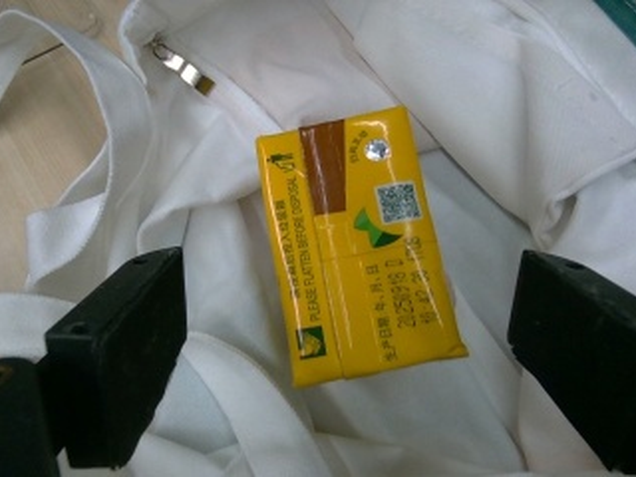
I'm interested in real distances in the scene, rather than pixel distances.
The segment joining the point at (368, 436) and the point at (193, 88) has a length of 18.2 cm.
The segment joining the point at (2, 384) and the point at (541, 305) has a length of 9.2 cm.
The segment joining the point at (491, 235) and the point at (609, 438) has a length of 15.5 cm.
